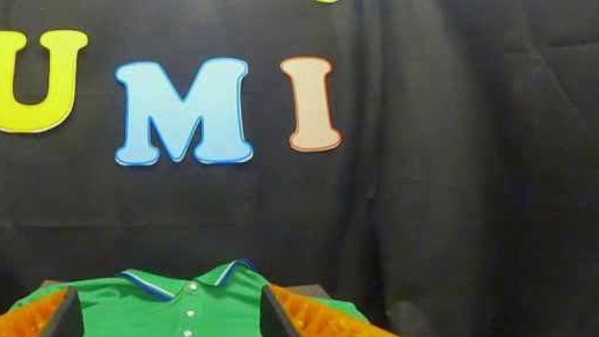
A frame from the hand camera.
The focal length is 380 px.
Q1. how far past point (321, 313) is point (155, 59), depth-wise
I need it in metres. Tell me briefly.
A1. Around 0.753 meters deeper.

Q2. Estimate how far from the lens point (382, 1) is. I need it in metres. Answer in a sentence.
A2. Its depth is about 1.113 meters.

Q3. At what distance from the camera does point (184, 4) appear (metres)? Tell me briefly.
A3. 0.911 meters from the camera.

